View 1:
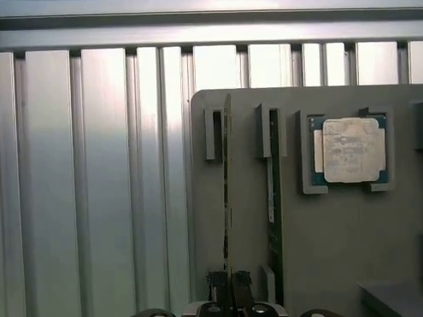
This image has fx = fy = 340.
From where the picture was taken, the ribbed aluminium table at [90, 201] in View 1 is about 23.9 centimetres away.
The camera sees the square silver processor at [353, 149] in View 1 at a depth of 22.3 centimetres.
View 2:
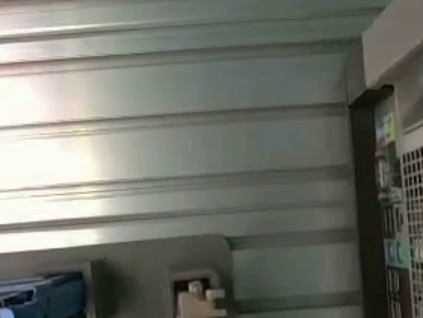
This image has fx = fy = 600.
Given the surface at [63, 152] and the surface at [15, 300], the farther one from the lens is the surface at [63, 152].
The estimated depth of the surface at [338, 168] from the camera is 37.4 centimetres.
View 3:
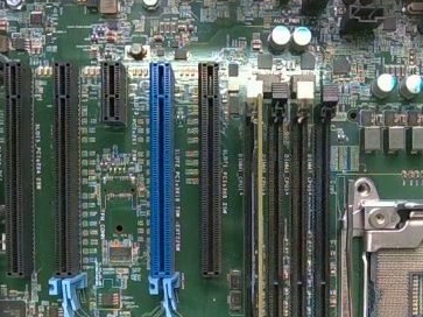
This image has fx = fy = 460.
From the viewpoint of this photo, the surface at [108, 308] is 20.0 centimetres away.
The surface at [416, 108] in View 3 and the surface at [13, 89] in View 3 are 17.5 centimetres apart.
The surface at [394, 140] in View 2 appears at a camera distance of 32.8 centimetres.
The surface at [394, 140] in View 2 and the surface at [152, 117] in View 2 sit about 14.5 centimetres from each other.
